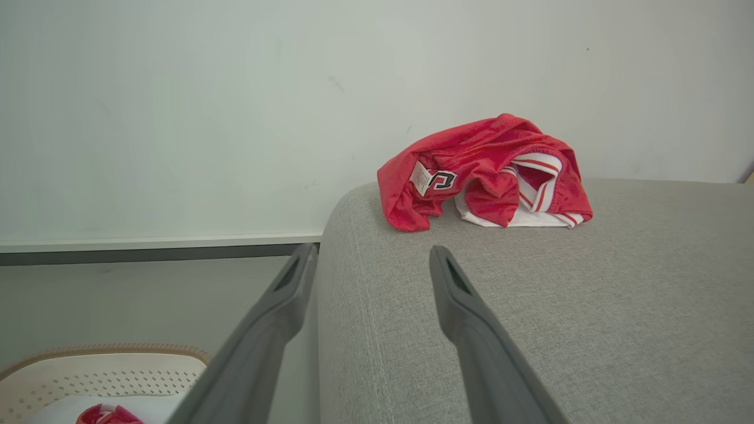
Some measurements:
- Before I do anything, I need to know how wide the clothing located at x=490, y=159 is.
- 0.111 m
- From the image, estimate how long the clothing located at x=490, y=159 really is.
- 0.215 m
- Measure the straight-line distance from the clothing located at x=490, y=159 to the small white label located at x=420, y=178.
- 0.072 m
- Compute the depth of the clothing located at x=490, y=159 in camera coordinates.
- 0.283 m
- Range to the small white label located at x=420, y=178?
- 0.300 m
